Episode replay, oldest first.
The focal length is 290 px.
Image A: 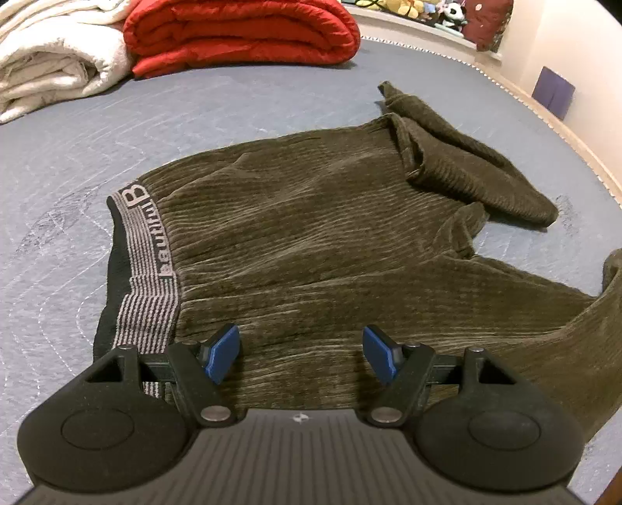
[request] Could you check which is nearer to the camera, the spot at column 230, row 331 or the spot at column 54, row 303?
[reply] spot at column 230, row 331
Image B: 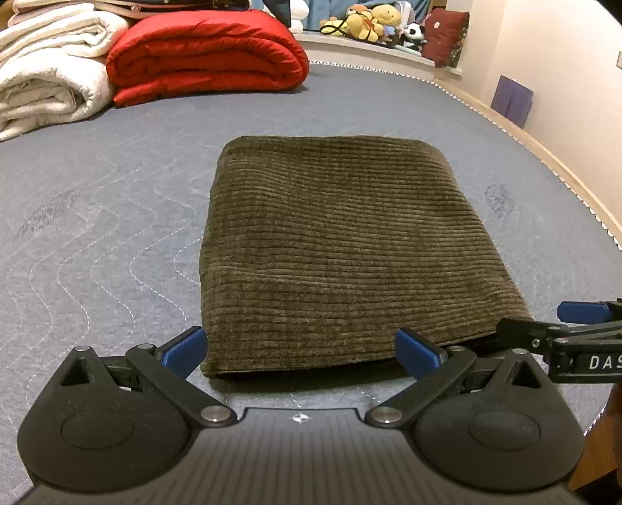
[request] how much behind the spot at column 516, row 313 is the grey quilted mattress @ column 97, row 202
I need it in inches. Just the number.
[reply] 5.6
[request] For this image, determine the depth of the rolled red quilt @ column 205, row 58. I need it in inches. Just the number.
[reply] 25.5
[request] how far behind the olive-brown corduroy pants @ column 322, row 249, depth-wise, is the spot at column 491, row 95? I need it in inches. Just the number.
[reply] 39.4
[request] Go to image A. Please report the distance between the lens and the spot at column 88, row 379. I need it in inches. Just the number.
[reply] 2.6
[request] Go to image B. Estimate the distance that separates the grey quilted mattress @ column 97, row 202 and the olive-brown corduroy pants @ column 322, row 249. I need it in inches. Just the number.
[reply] 13.7
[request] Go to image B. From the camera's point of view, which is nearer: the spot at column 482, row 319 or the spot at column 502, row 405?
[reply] spot at column 502, row 405
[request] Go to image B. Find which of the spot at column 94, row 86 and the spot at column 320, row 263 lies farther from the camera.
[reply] spot at column 94, row 86
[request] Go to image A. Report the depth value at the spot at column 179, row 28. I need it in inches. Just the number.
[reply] 19.3
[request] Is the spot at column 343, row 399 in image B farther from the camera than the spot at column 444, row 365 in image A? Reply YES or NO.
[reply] YES
